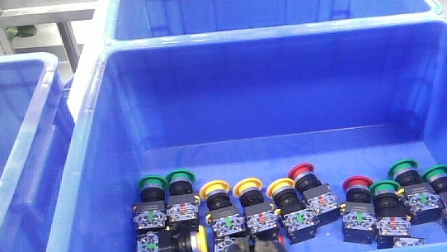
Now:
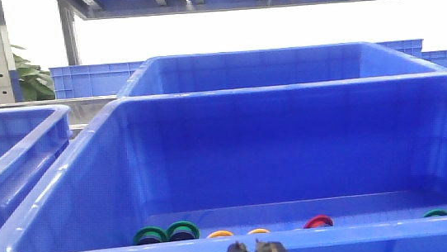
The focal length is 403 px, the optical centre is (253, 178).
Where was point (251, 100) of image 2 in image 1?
[241, 48]
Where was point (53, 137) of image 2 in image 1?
[50, 103]
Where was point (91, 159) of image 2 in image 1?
[96, 142]
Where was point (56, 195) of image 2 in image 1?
[79, 203]
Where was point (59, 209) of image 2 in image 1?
[83, 213]
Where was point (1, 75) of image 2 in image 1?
out of view
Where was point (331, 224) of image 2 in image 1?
[312, 170]
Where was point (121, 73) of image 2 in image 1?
out of view
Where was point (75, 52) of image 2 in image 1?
out of view
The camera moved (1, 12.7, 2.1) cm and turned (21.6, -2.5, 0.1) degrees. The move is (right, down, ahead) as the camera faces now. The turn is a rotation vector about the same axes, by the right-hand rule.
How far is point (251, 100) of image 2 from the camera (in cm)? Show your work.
In image 1: (241, 48)
Lens distortion: small
Without the rotation = (241, 48) rotated by (-21.6, 2.5, -0.1) degrees = (259, 204)
Parallax in y = 204 − 100 = 104 px
Pixels from centre = 204 − 178 = 26 px
Depth = (focal length × move down − pixels from centre × move ahead) / parallax = (403 × 12.7 − 26 × 2.1) / 104 = (5118.1 − 54.6) / 104 = 5063.5 / 104 = 48.7 cm
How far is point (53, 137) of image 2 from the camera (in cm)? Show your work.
In image 1: (50, 103)
Lens distortion: small
Without the rotation = (50, 103) rotated by (-21.6, 2.5, -0.1) degrees = (71, 257)
Parallax in y = 257 − 137 = 120 px
Pixels from centre = 257 − 178 = 79 px
Depth = (focal length × move down − pixels from centre × move ahead) / parallax = (403 × 12.7 − 79 × 2.1) / 120 = (5118.1 − 165.9) / 120 = 4952.2 / 120 = 41.3 cm
